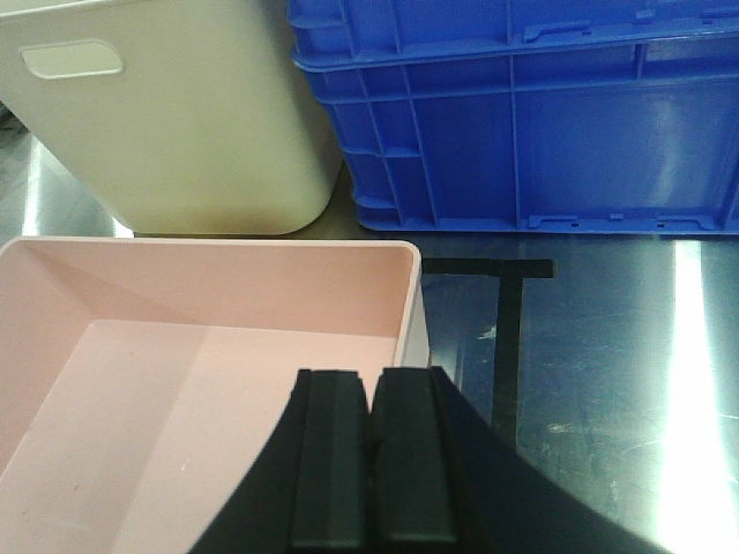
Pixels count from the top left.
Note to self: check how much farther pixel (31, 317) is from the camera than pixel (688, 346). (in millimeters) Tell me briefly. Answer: Depth difference is 77 millimeters.
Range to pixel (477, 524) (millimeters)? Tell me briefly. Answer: Looks like 67 millimeters.
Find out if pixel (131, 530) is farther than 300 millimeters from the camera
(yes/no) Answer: yes
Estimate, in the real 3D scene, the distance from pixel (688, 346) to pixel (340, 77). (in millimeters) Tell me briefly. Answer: Around 290 millimeters, point to point.
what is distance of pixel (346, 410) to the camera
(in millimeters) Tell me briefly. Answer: Maybe 97 millimeters.
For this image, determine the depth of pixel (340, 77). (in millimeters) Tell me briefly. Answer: That's 387 millimeters.
